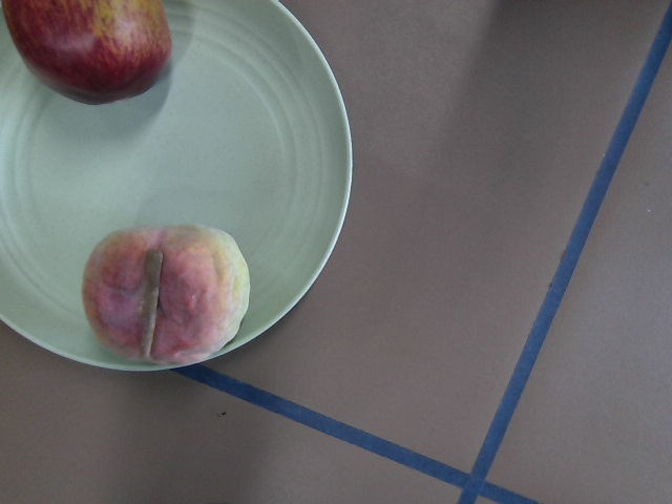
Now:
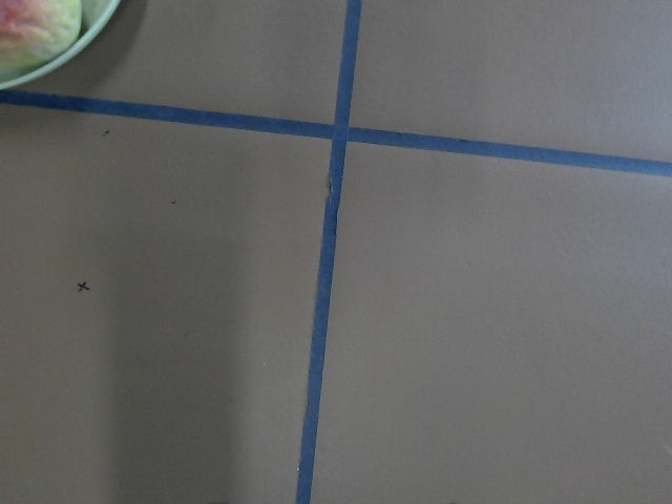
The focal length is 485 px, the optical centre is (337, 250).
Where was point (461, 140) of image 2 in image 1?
out of view
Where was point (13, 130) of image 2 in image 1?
[128, 383]
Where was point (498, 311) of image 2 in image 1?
out of view
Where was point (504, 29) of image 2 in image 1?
out of view
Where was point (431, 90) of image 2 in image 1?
[583, 467]
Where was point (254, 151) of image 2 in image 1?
[376, 478]
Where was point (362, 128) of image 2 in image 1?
[499, 486]
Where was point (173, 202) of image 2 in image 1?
out of view
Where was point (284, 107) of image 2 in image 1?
[423, 441]
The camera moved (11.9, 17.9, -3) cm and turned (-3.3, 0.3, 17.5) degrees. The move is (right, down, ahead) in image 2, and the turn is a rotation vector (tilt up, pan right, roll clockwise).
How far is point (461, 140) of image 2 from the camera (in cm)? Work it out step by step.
Same point in image 1: out of view, so can't triangulate
Estimated depth ≈ 34.6 cm
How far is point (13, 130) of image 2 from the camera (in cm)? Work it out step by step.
Same point in image 1: (128, 383)
Lens distortion: small
With the camera's turn undone = (128, 383) rotated by (3.3, -0.3, -17.5) degrees = (173, 410)
Shift in y = 410 - 130 = 280 px
Pixels from centre = 410 - 250 = 160 px
Depth = (focal length * move down - pixels from centre * move ahead) / shift = (485 * 17.9 - 160 * (-3)) / 280 = (8681.5 - (-480)) / 280 = 9161.5 / 280 = 32.7 cm
